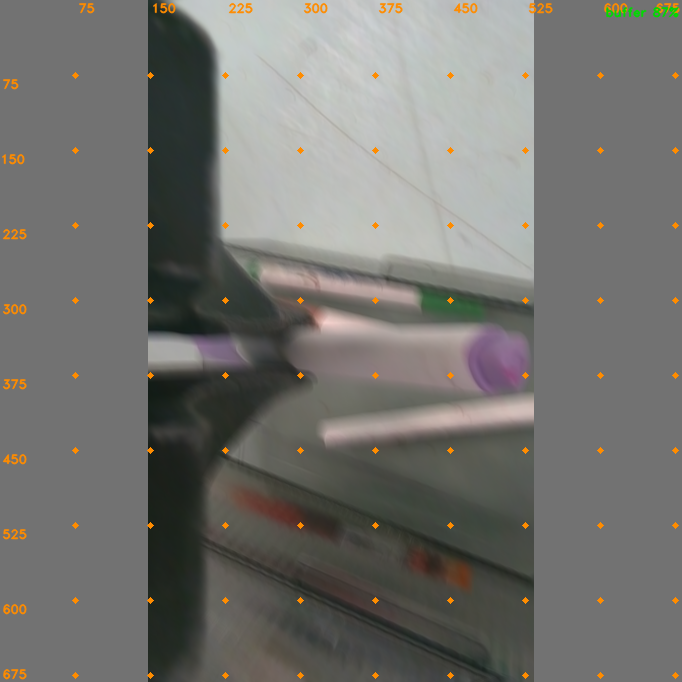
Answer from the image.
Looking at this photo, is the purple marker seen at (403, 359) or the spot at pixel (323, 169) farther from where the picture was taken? spot at pixel (323, 169)
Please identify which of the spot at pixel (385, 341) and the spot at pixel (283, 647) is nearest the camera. spot at pixel (385, 341)
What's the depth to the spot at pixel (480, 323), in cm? 21.4
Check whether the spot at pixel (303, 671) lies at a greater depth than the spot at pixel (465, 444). Nope.
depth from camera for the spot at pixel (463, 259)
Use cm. 21.1
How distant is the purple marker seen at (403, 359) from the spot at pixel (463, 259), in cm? 13.7
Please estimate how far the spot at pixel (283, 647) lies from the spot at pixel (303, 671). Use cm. 1.0
